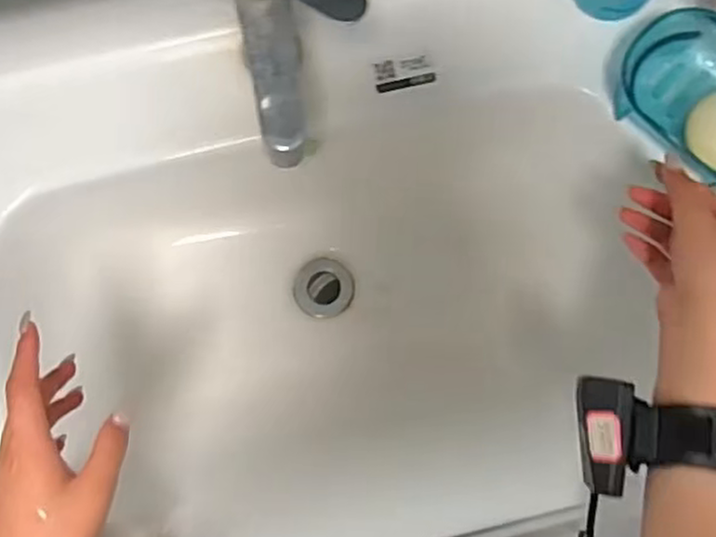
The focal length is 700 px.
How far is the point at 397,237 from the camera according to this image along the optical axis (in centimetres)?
72.1

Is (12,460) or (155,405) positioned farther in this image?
(155,405)

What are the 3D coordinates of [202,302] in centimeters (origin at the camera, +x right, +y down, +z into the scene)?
(-15.5, 3.4, 69.4)

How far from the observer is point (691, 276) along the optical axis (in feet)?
1.442

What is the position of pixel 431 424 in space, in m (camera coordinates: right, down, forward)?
(0.075, 0.159, 0.716)

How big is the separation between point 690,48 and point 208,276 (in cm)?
47.0

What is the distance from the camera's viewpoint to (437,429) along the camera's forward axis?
0.715 m

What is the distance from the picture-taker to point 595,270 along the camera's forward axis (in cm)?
66.2

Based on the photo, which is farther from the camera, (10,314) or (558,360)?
(558,360)

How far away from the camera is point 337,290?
0.723m

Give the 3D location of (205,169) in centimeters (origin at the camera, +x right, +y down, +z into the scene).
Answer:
(-14.6, -9.5, 67.3)

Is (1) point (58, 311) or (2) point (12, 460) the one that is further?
(1) point (58, 311)

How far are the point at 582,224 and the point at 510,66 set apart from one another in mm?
161

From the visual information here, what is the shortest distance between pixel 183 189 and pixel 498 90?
0.314 meters

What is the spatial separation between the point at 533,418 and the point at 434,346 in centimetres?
11.9

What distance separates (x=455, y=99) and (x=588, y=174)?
0.471 ft

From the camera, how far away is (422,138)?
700 millimetres

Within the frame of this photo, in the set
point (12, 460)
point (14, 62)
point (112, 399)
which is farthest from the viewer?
point (112, 399)

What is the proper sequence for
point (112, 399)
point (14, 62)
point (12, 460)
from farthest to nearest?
1. point (112, 399)
2. point (14, 62)
3. point (12, 460)

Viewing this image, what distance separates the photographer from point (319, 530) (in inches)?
25.16

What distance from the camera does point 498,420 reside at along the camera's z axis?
0.702 meters

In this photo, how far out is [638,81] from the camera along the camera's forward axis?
0.560 m

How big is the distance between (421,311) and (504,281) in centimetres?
8.9
